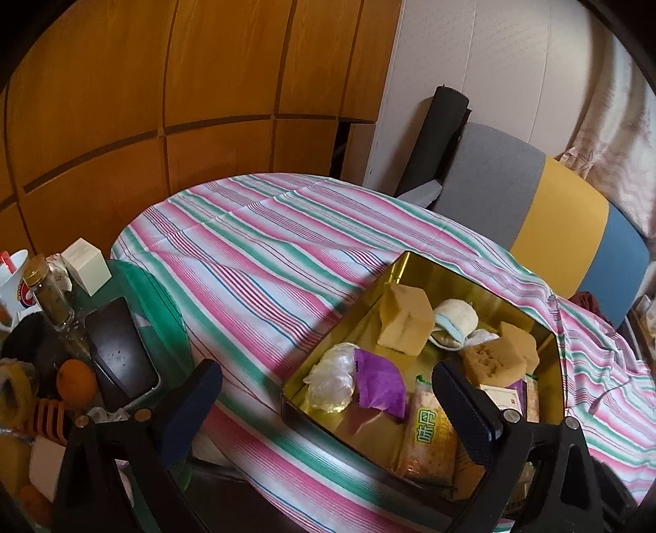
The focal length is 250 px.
- Measure the straight-line distance from pixel x=134, y=169 to pixel x=293, y=440. In cm, please.
- Around 61.2 centimetres.
- Identify the one closer to the camera: pixel x=293, y=440 or pixel x=493, y=253.
- Pixel x=293, y=440.
- how far away is pixel x=312, y=222 from the camera in this shot
In cm, please.
- Around 45.3 centimetres.
- What's the camera's distance to pixel x=474, y=132 in cm?
- Around 75.9 centimetres.
- What is the distance between the camera and pixel x=533, y=302 in cm?
- Around 34.9 centimetres.
- distance from pixel x=474, y=132 to pixel x=493, y=253 in cm?
- Around 69.0 centimetres.
- Please report the distance between the lens and pixel x=134, y=169. In cm, please.
- Around 40.3 centimetres.
